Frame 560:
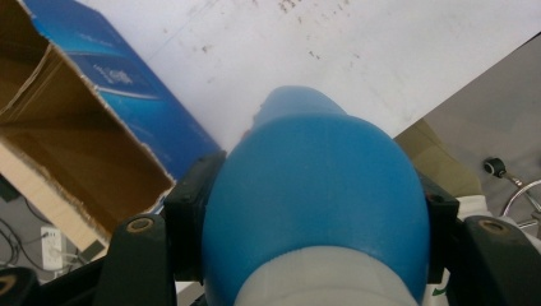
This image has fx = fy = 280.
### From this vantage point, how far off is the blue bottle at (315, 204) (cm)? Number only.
6.3

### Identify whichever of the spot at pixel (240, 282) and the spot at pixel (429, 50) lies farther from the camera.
spot at pixel (429, 50)

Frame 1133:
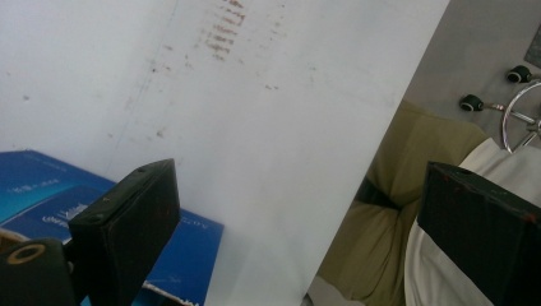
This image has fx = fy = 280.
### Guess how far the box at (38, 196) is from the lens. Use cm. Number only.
23.3

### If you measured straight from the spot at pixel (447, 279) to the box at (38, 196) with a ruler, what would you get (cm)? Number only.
53.1

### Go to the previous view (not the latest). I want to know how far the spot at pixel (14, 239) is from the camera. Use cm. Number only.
132.7

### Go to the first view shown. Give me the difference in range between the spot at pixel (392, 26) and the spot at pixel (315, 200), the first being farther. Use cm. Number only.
30.9

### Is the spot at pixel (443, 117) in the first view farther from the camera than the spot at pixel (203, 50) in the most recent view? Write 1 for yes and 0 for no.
1

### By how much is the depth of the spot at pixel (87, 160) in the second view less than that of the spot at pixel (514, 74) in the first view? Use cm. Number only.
69.5

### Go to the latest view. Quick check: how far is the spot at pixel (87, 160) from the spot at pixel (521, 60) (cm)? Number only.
156.1

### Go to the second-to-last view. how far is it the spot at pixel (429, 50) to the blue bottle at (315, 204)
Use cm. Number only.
40.5

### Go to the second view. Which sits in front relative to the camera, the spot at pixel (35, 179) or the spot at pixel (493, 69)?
spot at pixel (35, 179)

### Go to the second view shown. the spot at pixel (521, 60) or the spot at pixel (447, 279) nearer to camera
spot at pixel (447, 279)

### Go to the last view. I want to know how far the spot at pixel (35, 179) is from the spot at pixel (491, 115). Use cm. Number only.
148.3

